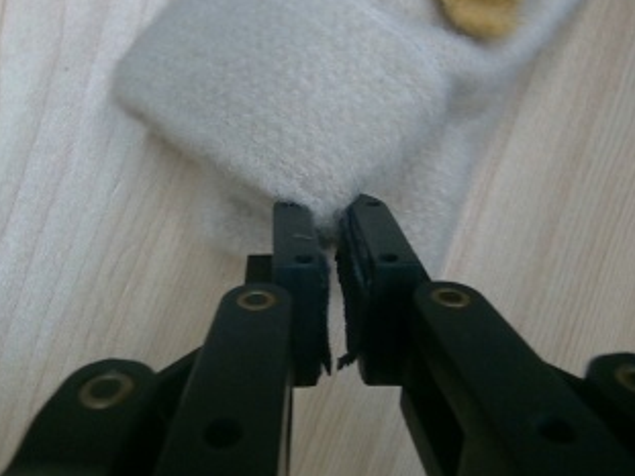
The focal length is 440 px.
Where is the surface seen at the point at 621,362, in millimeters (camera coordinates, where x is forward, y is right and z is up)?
(65, 44, -18)

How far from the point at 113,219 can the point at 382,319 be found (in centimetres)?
8.9

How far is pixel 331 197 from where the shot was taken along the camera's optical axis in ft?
0.345

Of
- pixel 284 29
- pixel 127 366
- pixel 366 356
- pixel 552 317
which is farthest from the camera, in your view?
pixel 552 317

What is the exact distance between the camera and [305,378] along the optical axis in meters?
0.086

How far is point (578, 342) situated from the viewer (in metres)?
0.154

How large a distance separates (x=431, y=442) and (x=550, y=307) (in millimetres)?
101

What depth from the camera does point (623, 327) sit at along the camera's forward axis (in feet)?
0.516

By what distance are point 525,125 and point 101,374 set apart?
0.488ft

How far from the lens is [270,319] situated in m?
0.071

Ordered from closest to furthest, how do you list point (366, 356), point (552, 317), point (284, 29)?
point (366, 356) → point (284, 29) → point (552, 317)

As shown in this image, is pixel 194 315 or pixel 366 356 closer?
pixel 366 356

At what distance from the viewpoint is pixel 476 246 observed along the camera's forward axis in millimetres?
149

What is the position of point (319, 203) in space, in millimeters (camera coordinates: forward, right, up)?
(105, 0, 8)

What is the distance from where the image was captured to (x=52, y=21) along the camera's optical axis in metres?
0.129

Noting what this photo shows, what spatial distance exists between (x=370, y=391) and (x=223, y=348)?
8.8 centimetres

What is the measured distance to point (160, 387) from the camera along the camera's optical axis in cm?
6.1

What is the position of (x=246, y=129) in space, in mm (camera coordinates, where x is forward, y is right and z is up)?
(108, -18, 26)

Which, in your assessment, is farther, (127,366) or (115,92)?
(115,92)

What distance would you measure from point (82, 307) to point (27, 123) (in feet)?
0.186

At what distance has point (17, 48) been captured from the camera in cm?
12.7

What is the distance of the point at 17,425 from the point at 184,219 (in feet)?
0.247
